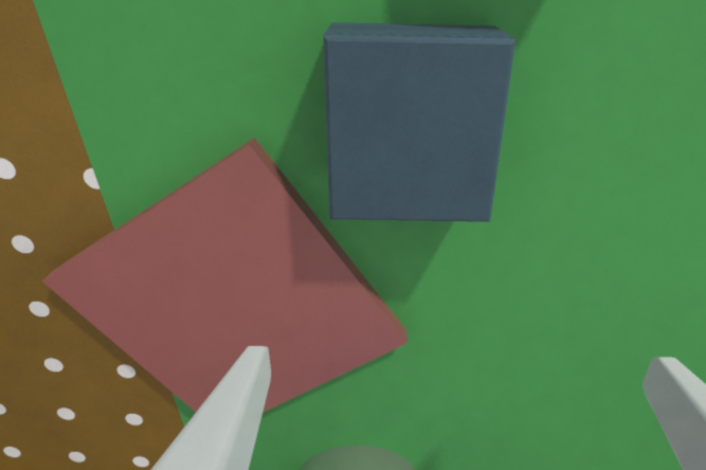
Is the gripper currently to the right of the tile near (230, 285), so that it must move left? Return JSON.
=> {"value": true}
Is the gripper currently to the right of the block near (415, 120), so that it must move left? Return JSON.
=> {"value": true}
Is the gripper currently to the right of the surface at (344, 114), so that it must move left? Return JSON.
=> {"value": true}
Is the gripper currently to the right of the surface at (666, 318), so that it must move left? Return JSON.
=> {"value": false}
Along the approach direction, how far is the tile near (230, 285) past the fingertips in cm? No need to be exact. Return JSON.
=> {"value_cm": 5}
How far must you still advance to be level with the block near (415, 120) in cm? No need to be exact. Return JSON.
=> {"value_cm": 3}
